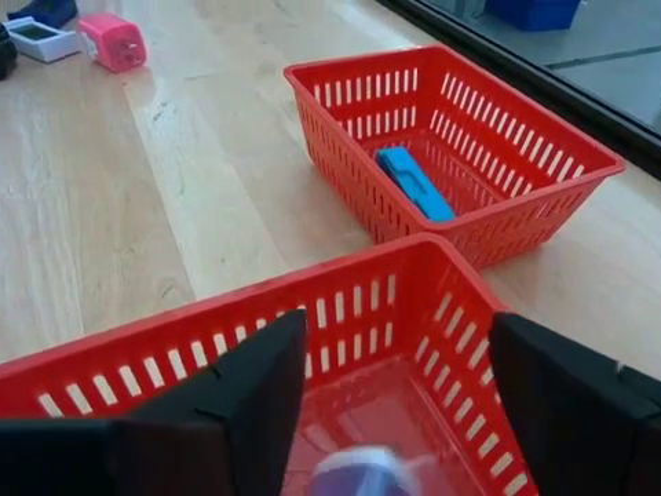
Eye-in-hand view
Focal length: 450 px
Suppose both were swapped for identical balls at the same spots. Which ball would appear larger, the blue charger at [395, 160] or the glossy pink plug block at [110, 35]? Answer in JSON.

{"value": "the blue charger"}

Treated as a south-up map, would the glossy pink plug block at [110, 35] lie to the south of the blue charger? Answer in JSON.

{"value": "yes"}

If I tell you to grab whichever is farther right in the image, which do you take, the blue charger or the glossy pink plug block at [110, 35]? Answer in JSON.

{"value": "the blue charger"}

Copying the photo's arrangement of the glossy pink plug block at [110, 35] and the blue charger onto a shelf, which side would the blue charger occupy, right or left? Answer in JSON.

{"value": "right"}

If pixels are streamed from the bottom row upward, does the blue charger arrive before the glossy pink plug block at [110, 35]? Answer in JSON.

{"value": "yes"}

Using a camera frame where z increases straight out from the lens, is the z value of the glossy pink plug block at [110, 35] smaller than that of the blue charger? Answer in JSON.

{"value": "no"}

